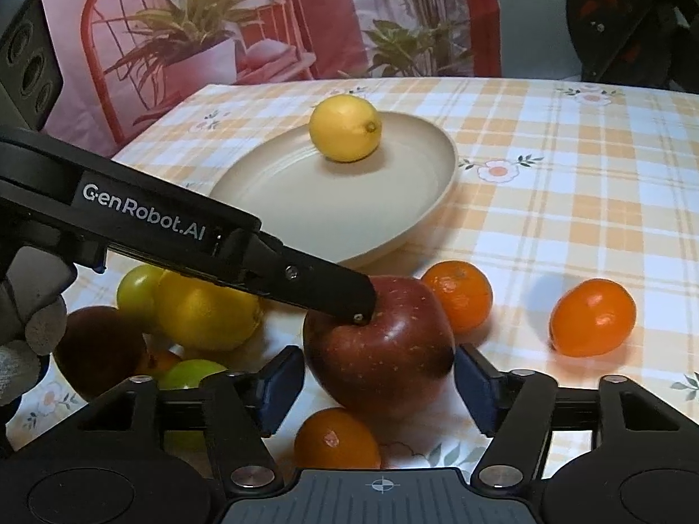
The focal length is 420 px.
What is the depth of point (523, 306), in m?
0.215
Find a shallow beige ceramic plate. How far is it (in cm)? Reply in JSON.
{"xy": [339, 212], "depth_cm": 30.4}
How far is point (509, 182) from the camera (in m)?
0.292
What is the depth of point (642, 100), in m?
0.344
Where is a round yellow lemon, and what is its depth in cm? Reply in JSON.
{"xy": [345, 125], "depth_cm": 31.2}
